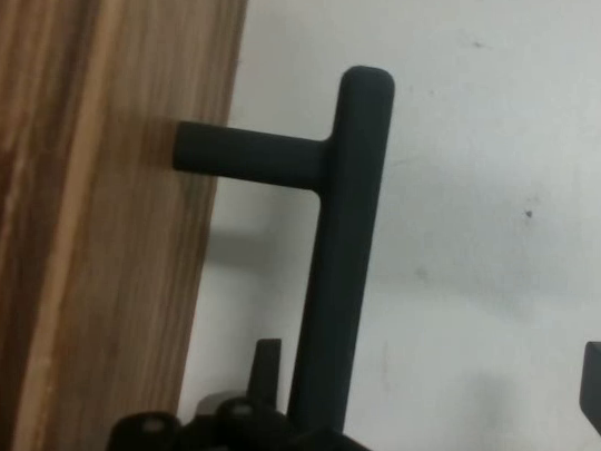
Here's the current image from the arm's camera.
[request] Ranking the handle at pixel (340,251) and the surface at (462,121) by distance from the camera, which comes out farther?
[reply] The surface at (462,121).
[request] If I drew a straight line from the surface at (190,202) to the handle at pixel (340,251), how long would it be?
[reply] 6.4 cm.
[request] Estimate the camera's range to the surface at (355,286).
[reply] 17.2 cm.
